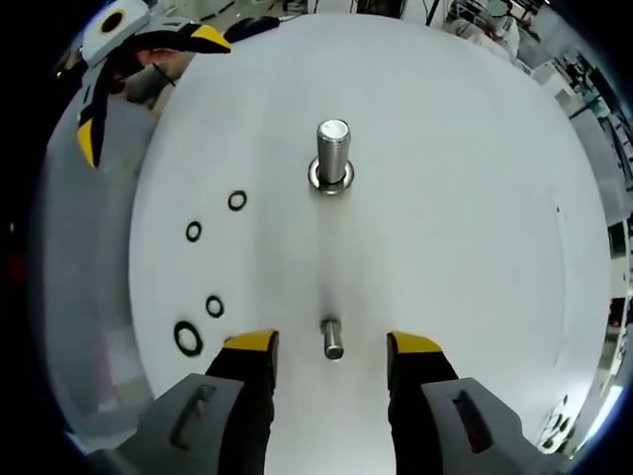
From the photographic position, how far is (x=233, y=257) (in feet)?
0.519

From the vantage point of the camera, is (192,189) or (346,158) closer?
(346,158)

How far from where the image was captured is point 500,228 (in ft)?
0.528

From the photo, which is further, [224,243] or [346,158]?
[224,243]

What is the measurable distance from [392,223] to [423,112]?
14.3 cm

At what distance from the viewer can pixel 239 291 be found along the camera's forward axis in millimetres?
154

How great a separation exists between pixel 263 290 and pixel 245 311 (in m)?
0.023

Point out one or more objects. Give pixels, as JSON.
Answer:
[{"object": "small upright steel bolt", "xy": [333, 338]}]

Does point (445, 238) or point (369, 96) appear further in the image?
point (369, 96)

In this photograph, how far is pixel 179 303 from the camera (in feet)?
0.499

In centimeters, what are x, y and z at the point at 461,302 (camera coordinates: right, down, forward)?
(12.0, 5.3, 15.0)

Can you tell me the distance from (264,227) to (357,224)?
0.073m

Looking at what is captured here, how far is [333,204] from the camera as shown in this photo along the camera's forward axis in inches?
6.47

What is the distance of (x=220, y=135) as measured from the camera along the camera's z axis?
179 millimetres

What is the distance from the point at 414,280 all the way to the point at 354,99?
7.43 inches

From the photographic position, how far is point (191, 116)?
0.615ft

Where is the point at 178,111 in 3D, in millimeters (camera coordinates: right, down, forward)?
(-198, -178, 192)

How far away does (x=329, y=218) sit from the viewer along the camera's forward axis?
6.40 inches
